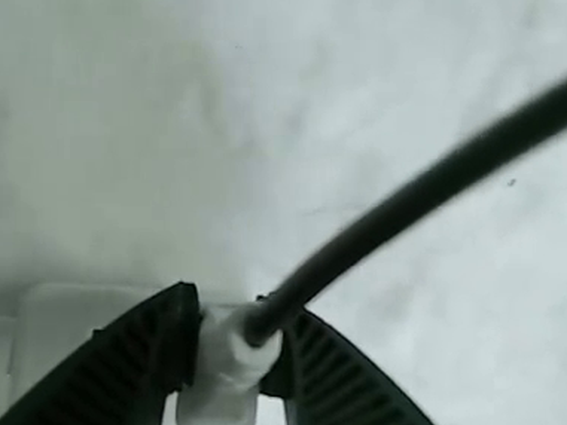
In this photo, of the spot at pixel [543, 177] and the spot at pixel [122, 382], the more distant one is the spot at pixel [543, 177].
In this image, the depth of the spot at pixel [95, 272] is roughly 149 mm.
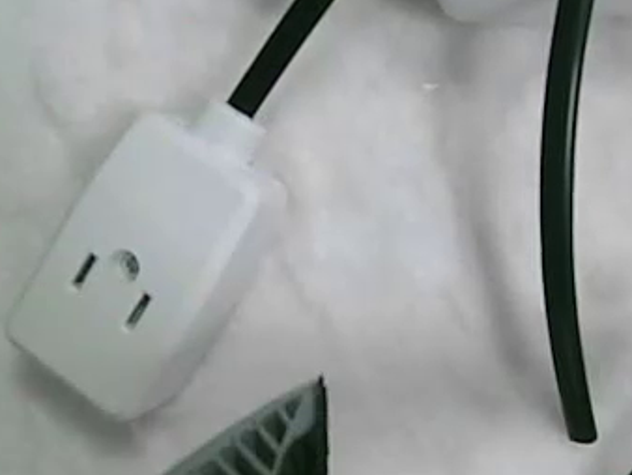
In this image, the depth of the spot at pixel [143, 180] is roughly 128 mm.
